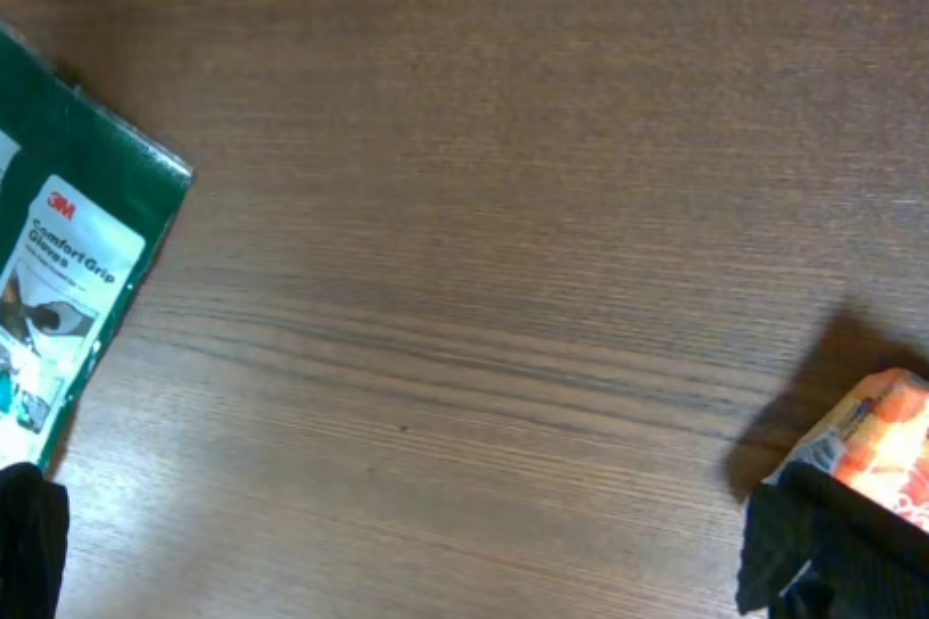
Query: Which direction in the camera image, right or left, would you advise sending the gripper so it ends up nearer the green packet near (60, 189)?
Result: left
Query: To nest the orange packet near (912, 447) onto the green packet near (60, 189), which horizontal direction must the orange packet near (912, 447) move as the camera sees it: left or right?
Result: left
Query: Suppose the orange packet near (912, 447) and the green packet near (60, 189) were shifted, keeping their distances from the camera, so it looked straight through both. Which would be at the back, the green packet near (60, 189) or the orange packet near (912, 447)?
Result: the green packet
